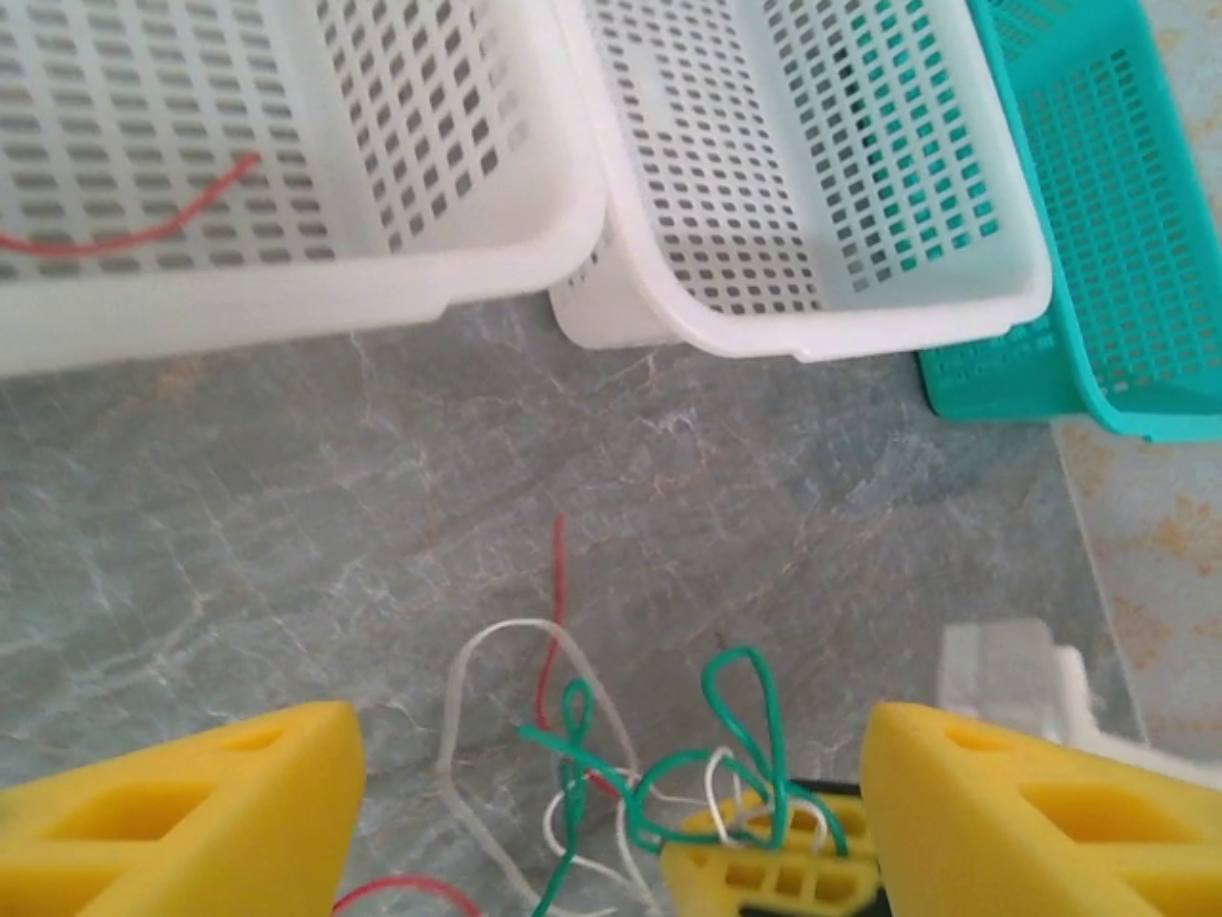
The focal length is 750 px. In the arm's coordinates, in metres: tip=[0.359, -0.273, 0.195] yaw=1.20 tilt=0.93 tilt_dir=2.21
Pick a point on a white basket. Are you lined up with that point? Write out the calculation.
White basket: pixel (821, 199)
Spot straight below the gripper: (285, 711)
Gap right in the picture ≈ 0.254 m
Gap up in the picture ≈ 0.275 m
Picture right, in the arm's axes = (cos(yaw), sin(yaw)) = (cos(1.20), sin(1.20)) = (0.362, 0.932)
Picture up, in the arm's axes = (-sin(yaw), cos(yaw)) = (-0.932, 0.362)
Move = gap right × picture right + gap up × picture up = 0.254 × (0.362, 0.932) + 0.275 × (-0.932, 0.362) = (-0.164, 0.336) m
New position = tip + move = (0.359, -0.273) + (-0.164, 0.336) = (0.195, 0.063) m
Length of the move = √((-0.164)² + 0.336²) = 0.374 m
Lined up (within 0.02 m)? 0.374 ≥ 0.02, so no
